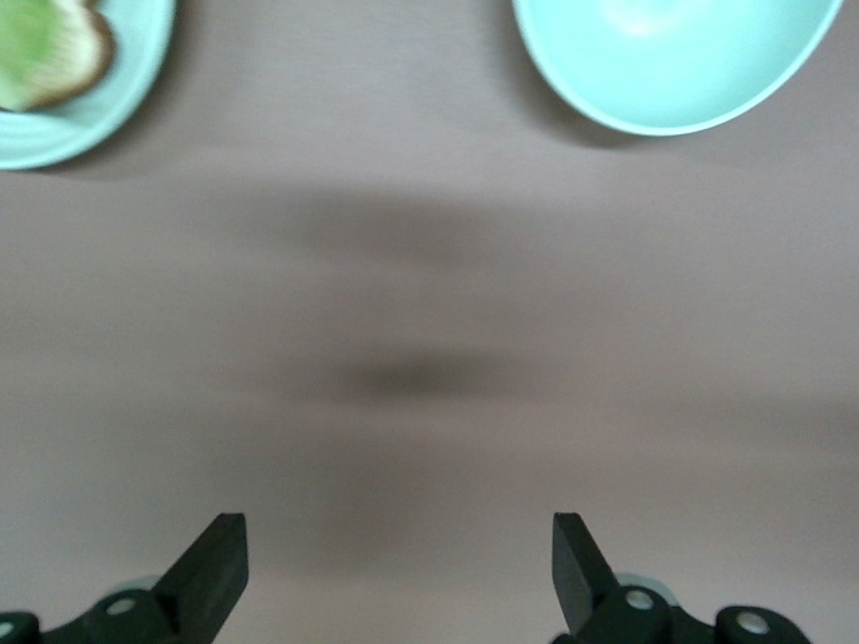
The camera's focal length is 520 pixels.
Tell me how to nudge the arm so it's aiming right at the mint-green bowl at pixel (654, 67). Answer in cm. right: 11.8 cm; up: 18.1 cm
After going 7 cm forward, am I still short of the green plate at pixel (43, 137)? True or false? true
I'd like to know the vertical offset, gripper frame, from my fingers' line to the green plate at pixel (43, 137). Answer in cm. up: 15.0 cm
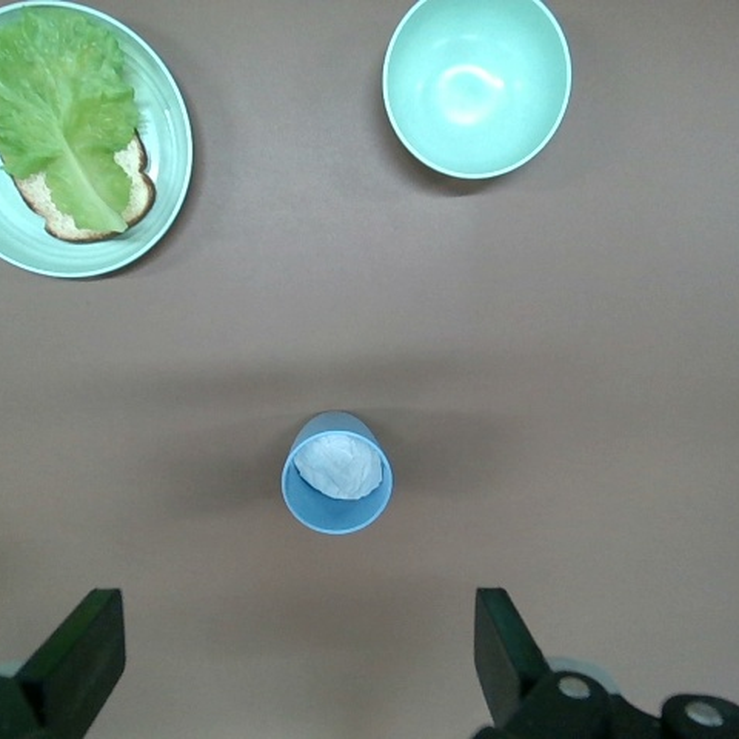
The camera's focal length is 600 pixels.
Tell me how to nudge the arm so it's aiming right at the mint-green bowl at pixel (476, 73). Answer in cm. right: 11.8 cm; up: 27.2 cm
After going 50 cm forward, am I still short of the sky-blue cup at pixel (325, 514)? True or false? false
